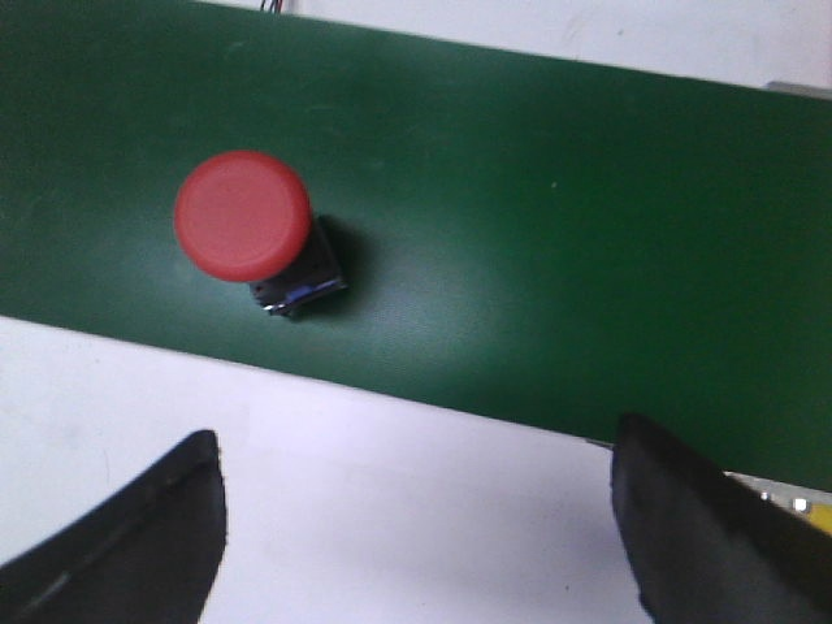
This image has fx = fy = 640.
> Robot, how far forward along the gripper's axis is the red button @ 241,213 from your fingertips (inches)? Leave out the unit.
3.1
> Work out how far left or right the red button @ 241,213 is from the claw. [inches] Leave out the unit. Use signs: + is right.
-2.0
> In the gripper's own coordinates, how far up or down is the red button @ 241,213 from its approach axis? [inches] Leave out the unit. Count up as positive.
1.1
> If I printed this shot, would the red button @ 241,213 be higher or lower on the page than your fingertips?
higher
